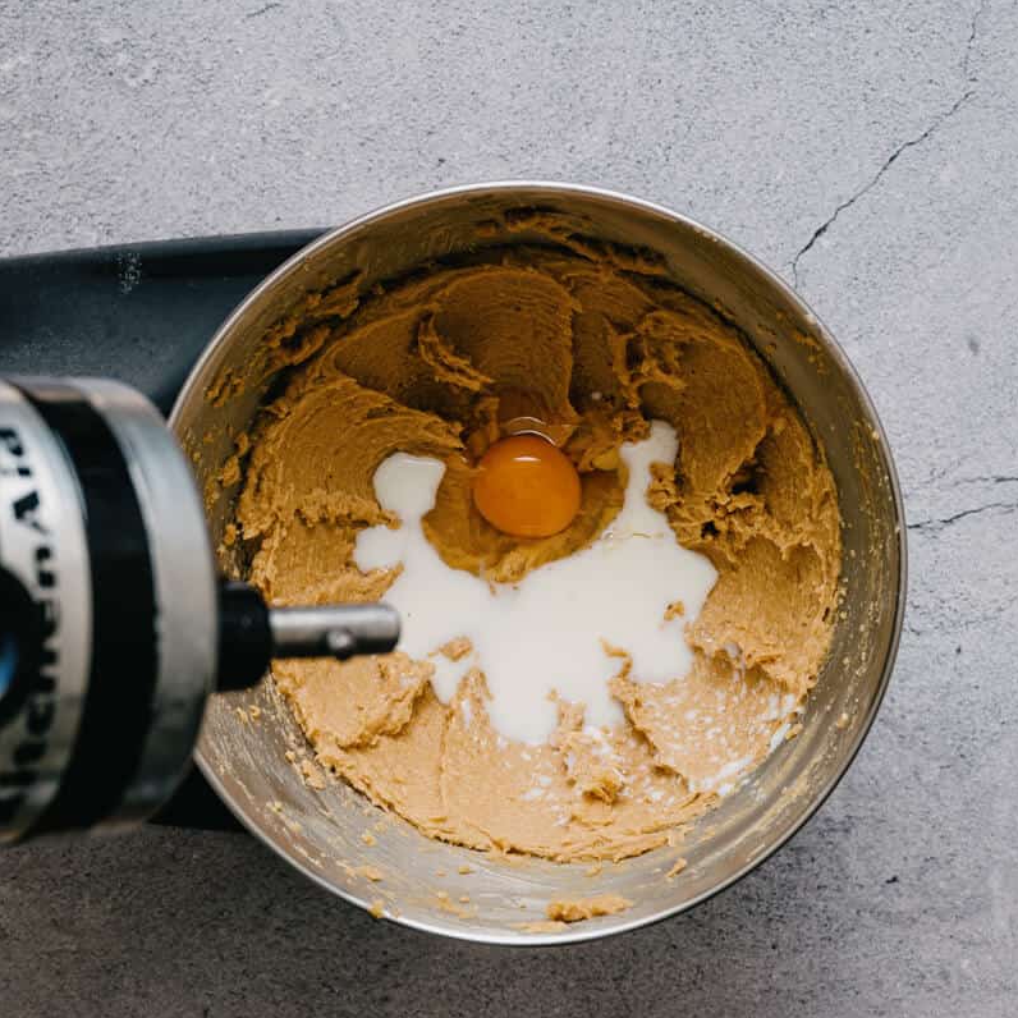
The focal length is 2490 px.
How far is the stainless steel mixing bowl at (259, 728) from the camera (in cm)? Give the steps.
Edge pixels: (536, 181), (536, 945)
True size ≈ 24.3 cm
Size in the image = 945 − 181 = 764 px
Distance = focal length × true size ÷ size in the image = 2490 × 24.3 ÷ 764 = 79.2 cm
